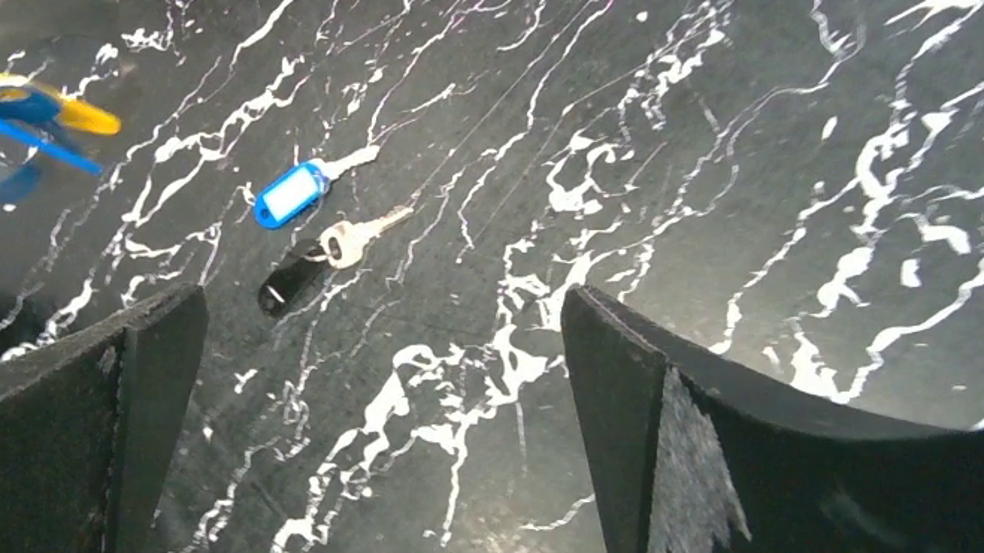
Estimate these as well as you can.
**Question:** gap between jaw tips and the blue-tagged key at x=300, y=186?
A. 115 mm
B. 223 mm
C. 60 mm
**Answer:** B

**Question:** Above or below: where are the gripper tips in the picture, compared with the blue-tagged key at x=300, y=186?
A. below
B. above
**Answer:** A

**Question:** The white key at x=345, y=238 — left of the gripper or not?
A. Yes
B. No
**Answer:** A

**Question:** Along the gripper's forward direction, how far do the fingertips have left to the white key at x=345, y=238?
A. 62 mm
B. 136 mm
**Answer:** B

